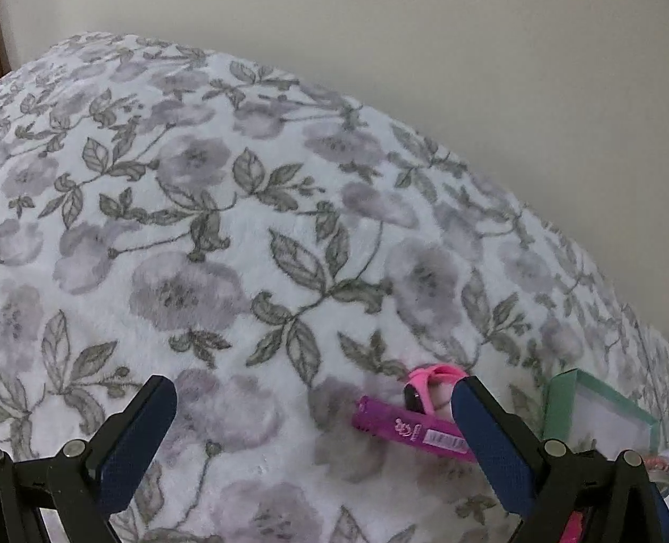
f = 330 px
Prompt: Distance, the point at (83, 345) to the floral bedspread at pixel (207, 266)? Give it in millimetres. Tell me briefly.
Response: They're about 97 millimeters apart.

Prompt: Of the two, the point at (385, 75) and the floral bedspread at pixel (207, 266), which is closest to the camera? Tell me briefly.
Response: That's the floral bedspread at pixel (207, 266).

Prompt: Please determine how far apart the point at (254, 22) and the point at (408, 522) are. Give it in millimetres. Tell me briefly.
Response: My estimate is 514 millimeters.

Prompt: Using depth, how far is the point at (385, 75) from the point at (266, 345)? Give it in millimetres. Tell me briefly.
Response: About 313 millimeters.

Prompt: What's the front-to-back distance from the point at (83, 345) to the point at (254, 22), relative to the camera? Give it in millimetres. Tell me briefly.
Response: Close to 165 millimeters.

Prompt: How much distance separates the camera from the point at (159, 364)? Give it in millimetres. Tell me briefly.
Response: The depth is 162 millimeters.

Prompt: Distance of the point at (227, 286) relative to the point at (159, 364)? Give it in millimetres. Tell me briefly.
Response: Looks like 65 millimeters.

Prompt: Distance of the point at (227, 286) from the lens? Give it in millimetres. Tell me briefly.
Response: 197 millimeters or so.

